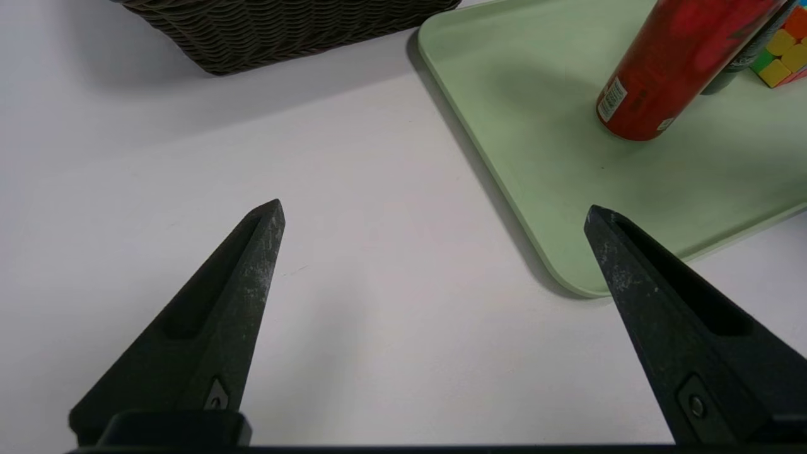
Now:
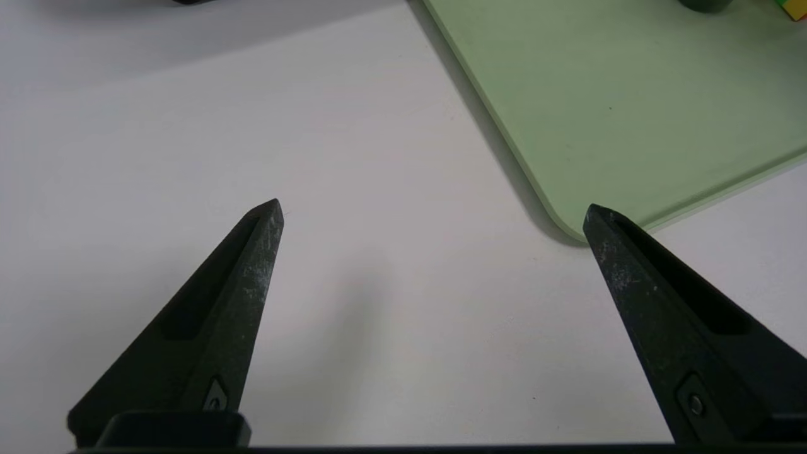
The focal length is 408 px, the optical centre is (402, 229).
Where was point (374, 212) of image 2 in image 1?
[387, 266]
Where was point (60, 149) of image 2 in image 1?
[102, 206]
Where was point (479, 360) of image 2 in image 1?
[485, 408]
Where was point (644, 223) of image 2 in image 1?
hidden
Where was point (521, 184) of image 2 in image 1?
[522, 239]
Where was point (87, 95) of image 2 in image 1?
[128, 157]
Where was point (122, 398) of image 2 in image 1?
on the gripper
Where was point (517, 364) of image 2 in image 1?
[521, 413]
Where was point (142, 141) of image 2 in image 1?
[175, 199]
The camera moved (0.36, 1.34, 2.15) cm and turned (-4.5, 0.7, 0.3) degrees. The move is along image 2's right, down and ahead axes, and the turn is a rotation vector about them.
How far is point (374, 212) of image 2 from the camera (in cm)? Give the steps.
Match in image 1: (387, 266)
Lens distortion: small
With the camera's turn undone = (387, 266) rotated by (4.5, -0.7, -0.3) degrees = (382, 234)
Shift in y = 234 - 212 = 22 px
Pixels from centre = 234 - 229 = 5 px
Depth = (focal length · move down - pixels from centre · move ahead) / shift = (408 · 1.34 - 5 · 2.15) / 22 = (546.72 - 10.75) / 22 = 535.97 / 22 = 24.4 cm
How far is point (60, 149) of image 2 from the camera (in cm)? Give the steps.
Match in image 1: (102, 206)
Lens distortion: small
With the camera's turn undone = (102, 206) rotated by (4.5, -0.7, -0.3) degrees = (92, 175)
Shift in x = 92 - 60 = 32 px
Pixels from centre = 92 - 402 = -310 px
Depth = (focal length · move right - pixels from centre · move ahead) / shift = (408 · 0.36 - (-310) · 2.15) / 32 = (146.88 - (-666.5)) / 32 = 813.38 / 32 = 25.4 cm
